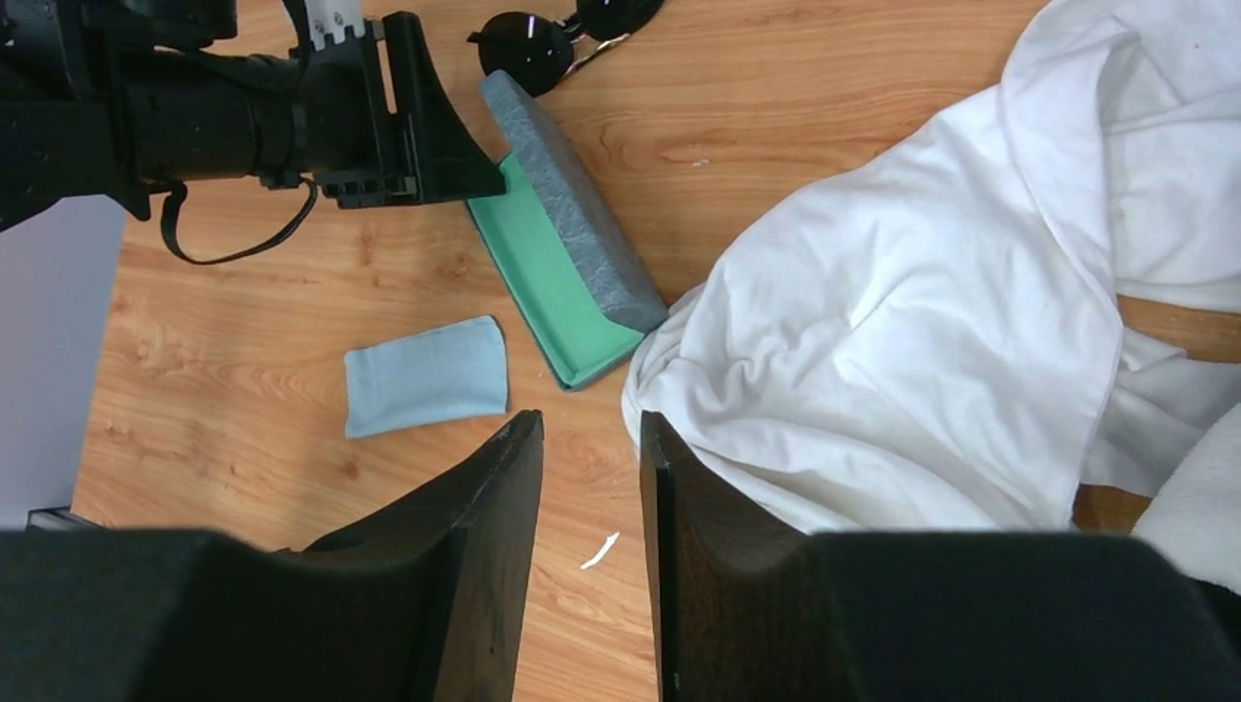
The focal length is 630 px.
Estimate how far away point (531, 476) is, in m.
0.132
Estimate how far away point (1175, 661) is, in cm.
2.9
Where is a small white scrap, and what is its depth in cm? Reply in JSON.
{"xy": [613, 537], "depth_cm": 37.8}
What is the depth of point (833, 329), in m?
0.315
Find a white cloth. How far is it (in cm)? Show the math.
Location: (877, 372)
Endpoints: (886, 153), (1123, 473)
Size in pixels = √((1123 − 886)² + (473 − 153)²) = 398 px
Real size ≈ 17.7 cm
Depth = focal length × real size ÷ size in pixels = 630 × 17.7 ÷ 398 = 28.0 cm
